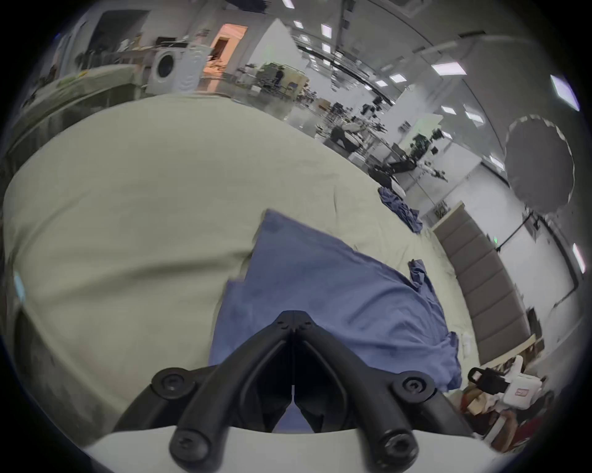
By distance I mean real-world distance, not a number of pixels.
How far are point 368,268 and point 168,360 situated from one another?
37.3cm

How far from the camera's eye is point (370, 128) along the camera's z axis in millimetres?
3265

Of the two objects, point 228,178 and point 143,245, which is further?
point 228,178

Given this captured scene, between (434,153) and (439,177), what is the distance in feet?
1.399

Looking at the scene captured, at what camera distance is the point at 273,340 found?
7.5cm

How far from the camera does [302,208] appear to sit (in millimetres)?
371

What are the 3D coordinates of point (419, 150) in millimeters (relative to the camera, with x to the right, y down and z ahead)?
(1871, -1329, 2011)

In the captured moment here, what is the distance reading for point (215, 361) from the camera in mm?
134

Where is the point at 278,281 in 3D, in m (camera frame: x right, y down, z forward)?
(-0.024, 0.059, 0.231)

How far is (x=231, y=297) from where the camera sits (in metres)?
0.187

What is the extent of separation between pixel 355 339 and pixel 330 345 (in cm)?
19.5

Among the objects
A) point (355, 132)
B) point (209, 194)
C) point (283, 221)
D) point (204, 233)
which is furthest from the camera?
point (355, 132)

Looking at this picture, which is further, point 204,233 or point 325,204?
point 325,204

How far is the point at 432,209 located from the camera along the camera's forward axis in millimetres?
2360

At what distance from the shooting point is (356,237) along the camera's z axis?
1.362 ft

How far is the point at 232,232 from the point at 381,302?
0.998ft

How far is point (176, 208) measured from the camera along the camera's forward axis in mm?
215

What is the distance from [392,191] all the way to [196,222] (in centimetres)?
277.7

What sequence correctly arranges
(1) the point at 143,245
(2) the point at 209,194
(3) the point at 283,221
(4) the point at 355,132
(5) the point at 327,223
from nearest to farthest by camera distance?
(1) the point at 143,245
(2) the point at 209,194
(3) the point at 283,221
(5) the point at 327,223
(4) the point at 355,132

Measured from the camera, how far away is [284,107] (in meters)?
3.931

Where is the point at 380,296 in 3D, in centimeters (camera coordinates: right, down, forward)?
(17.2, 12.0, 31.6)

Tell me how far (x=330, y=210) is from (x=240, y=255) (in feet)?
0.899

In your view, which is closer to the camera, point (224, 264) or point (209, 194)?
point (224, 264)
